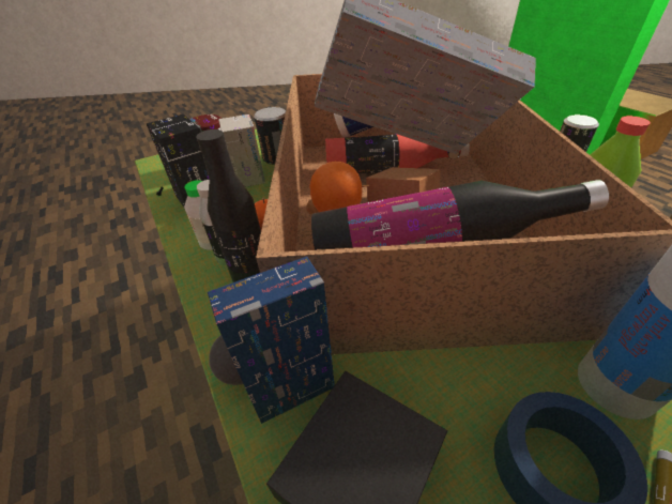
Operator: Quick one: depth of the box at (418,74)?
(a) 20 inches (b) 93 inches (c) 43 inches (d) 201 inches
Robot: (a)
Operator: Quick one: depth of the bottle at (230,208)?
(a) 47 inches (b) 28 inches (c) 10 inches (d) 17 inches
Robot: (d)
Operator: Quick one: depth of the surface at (184,340)?
(a) 29 inches (b) 128 inches (c) 48 inches (d) 78 inches
Robot: (c)
